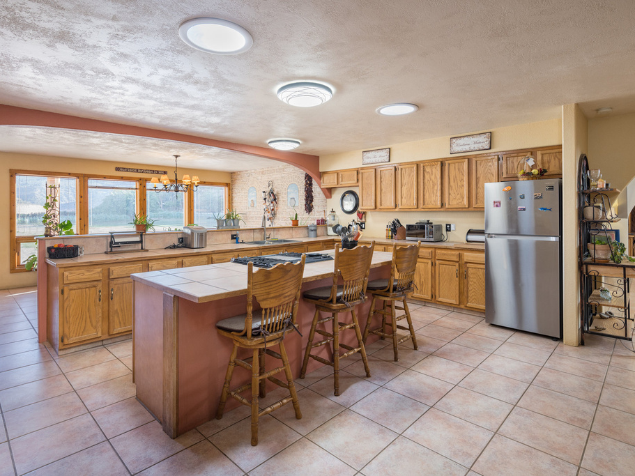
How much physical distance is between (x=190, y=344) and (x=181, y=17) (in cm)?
192

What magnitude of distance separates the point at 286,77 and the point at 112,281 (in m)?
2.64

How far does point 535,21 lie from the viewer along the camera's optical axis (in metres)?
2.07

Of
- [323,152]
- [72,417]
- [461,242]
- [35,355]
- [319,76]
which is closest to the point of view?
[72,417]

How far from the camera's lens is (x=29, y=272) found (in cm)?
676

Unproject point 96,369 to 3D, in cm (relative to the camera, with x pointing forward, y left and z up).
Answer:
(308, 191, -114)

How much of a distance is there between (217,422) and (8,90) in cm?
334

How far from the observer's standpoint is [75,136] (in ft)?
17.3

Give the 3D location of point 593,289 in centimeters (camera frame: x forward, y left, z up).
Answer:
(427, -338, -63)

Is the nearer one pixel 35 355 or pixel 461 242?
pixel 35 355

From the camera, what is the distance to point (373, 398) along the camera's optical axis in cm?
254

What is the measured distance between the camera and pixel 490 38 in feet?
7.45

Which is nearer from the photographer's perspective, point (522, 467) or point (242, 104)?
point (522, 467)

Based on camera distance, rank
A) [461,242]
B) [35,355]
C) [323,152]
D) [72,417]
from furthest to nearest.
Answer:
[323,152] > [461,242] > [35,355] > [72,417]

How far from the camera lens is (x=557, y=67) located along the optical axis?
269 cm

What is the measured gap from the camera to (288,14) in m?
2.01

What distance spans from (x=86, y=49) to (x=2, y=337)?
3340 millimetres

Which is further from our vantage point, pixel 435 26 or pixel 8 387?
pixel 8 387

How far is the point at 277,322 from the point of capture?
85.0 inches

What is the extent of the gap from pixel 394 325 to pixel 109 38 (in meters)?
3.08

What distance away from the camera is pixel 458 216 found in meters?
5.24

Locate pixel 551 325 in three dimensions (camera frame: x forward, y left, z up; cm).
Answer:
(371, -249, -93)

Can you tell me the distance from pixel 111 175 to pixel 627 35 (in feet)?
27.8
